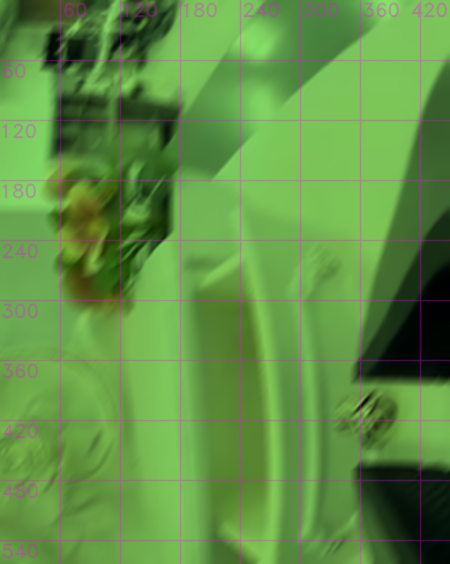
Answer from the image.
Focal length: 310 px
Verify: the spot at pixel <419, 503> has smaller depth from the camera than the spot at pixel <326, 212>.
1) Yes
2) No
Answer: 1)
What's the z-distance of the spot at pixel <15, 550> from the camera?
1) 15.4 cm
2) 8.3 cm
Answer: 1)
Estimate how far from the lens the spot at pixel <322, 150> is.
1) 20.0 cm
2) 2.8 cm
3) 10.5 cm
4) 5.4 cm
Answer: 1)
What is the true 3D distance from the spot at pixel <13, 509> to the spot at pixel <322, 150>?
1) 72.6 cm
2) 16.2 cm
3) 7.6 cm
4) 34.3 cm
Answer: 4)
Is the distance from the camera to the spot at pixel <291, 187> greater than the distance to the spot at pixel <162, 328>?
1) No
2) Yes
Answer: 2)
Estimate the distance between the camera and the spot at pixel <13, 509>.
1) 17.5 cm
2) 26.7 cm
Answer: 1)
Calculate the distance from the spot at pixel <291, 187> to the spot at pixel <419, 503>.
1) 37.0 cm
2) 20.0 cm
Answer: 2)
